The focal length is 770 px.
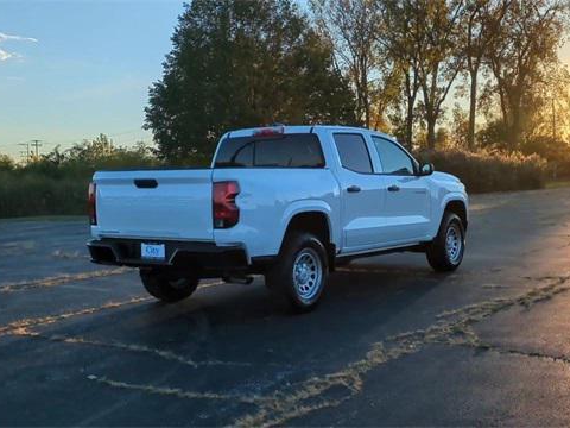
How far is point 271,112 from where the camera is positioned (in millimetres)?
53074

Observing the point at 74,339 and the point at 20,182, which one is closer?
the point at 74,339

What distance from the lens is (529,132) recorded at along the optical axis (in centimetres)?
6612

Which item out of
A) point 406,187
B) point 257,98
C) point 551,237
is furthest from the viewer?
point 257,98

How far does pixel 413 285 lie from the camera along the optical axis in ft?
31.4

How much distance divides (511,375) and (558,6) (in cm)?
5346

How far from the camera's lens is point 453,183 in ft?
36.4

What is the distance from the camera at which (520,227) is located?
1725cm

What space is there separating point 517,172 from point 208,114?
21403 mm

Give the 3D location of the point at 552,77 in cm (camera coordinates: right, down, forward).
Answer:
(2032, -1032, 5828)

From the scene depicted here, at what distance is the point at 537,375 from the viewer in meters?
5.62

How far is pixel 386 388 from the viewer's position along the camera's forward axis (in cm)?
537

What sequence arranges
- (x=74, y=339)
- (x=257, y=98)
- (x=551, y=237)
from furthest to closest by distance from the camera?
(x=257, y=98), (x=551, y=237), (x=74, y=339)

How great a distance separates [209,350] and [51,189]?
35316mm

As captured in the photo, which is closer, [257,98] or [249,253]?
[249,253]

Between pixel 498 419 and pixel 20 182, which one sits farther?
pixel 20 182

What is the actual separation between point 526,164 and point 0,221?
86.0ft

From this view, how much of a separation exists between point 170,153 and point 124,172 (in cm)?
4683

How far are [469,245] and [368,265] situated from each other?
127 inches

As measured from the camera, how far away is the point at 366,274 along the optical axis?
10.7m

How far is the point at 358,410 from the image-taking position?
16.2 feet

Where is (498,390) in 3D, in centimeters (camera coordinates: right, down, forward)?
(146, 121, 527)

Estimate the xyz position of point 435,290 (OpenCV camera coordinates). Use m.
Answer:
(1.79, 0.91, 9.16)
